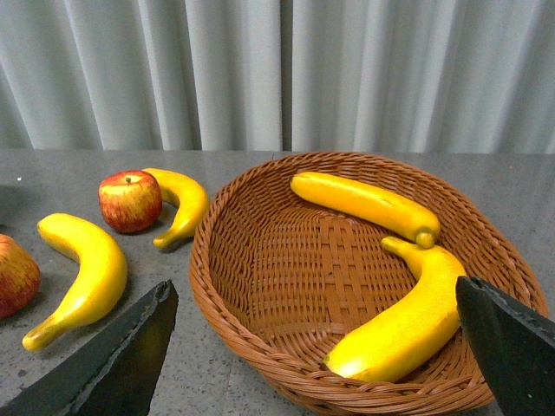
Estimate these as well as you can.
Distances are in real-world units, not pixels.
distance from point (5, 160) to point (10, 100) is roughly 12.7 centimeters
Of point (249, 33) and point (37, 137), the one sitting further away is point (37, 137).
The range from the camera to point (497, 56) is 57.3 centimeters.
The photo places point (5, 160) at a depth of 61.7 centimeters.
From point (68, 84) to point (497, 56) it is 76.4 centimeters.
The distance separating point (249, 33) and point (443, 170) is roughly 39.0 centimeters.
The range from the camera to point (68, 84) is 64.0 centimeters.
